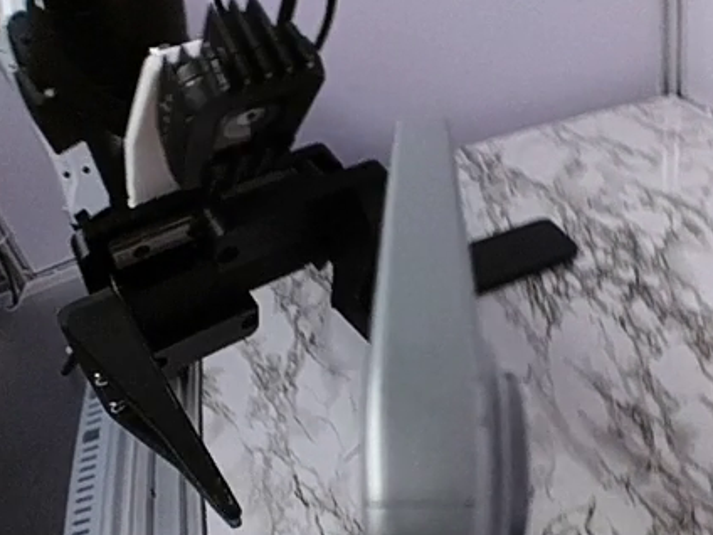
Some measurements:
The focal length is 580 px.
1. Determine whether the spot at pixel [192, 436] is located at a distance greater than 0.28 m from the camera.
No
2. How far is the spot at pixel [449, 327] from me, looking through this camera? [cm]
6.0 cm
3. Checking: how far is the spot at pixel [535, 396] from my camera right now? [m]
0.401 m
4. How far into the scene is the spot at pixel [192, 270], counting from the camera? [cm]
19.8 cm
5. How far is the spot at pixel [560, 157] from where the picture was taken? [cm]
67.4 cm
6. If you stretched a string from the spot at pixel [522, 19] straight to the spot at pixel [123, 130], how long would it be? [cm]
64.8 cm
